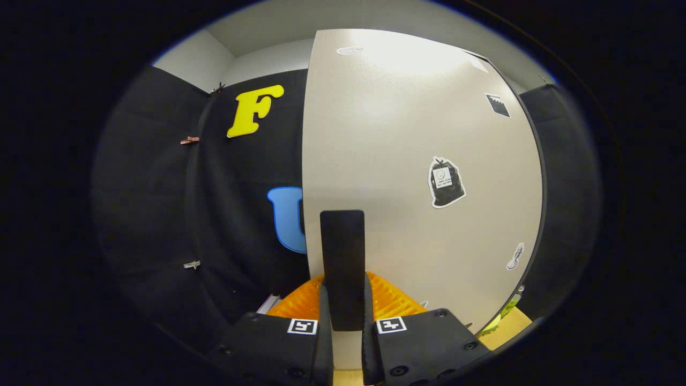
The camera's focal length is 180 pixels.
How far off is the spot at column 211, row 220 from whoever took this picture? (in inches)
24.1in
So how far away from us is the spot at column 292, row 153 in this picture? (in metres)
0.607m
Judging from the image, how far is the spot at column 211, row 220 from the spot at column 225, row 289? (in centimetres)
40.6cm
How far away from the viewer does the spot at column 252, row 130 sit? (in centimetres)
60.0cm
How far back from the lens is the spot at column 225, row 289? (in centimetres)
60.4cm
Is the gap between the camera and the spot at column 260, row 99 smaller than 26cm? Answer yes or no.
no
